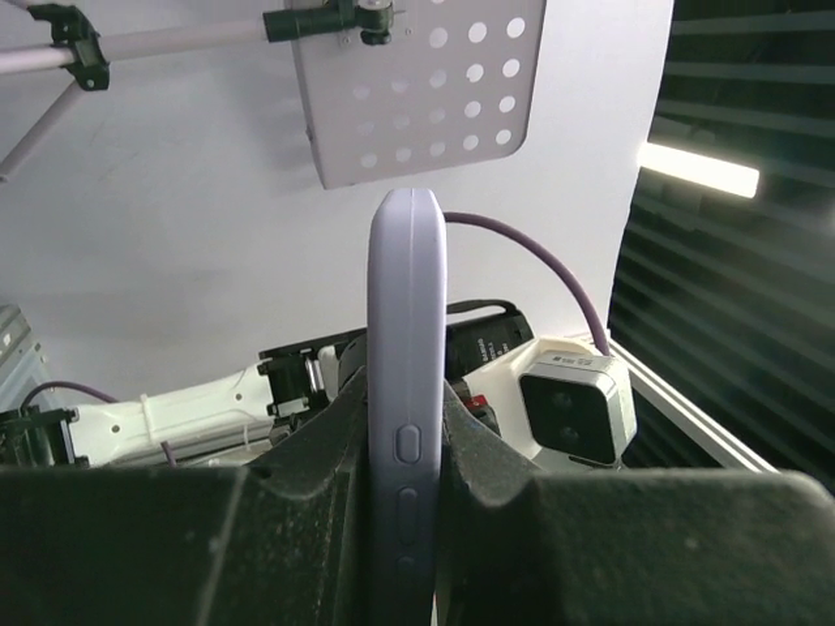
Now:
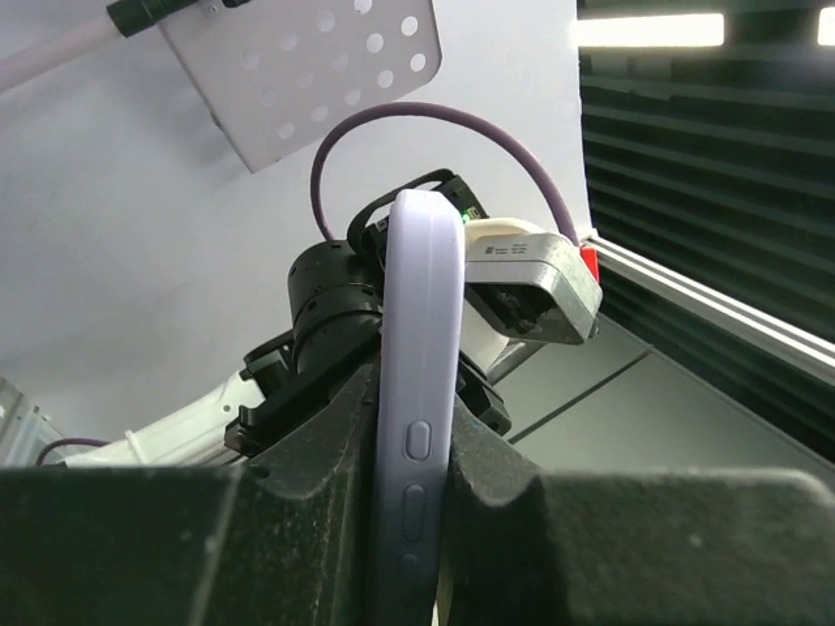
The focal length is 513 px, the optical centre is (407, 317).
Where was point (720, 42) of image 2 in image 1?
[752, 195]
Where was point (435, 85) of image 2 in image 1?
[512, 160]
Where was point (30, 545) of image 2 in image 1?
on the gripper
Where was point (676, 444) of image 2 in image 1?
hidden
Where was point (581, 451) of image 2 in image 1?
hidden
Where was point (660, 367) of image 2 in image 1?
hidden
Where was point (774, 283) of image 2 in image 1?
[750, 429]
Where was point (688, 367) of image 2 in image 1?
hidden
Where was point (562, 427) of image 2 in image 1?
hidden
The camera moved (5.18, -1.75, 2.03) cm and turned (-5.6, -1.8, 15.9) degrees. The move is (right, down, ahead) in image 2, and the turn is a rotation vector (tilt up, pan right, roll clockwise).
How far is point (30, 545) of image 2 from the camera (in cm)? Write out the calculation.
Match in image 1: it moves with the camera, so can't triangulate
Depth by eye ≈ 3.0 cm
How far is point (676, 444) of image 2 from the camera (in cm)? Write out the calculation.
Match in image 1: hidden, so can't triangulate
Depth by eye ≈ 281.0 cm
